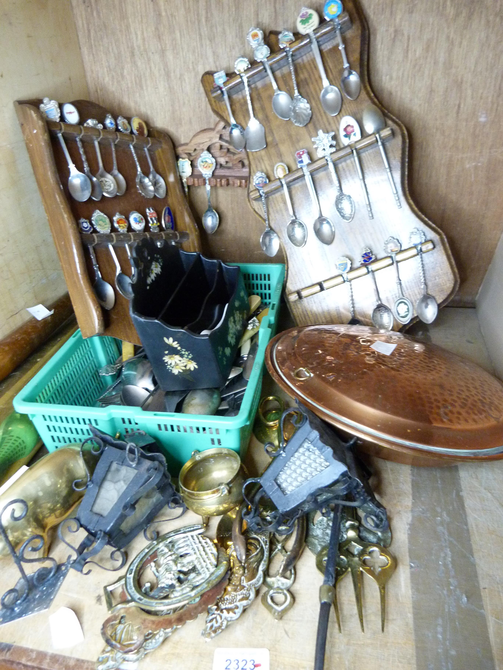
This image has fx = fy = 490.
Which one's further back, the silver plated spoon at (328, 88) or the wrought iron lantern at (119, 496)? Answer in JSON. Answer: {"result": "silver plated spoon"}
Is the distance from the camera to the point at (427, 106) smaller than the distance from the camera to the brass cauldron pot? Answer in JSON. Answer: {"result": false}
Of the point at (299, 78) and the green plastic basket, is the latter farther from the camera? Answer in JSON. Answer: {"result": false}
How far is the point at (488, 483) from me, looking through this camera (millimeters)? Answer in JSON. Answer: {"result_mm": 481}
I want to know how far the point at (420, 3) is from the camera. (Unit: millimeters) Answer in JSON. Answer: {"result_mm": 535}
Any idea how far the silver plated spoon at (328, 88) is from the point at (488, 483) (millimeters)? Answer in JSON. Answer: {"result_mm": 455}
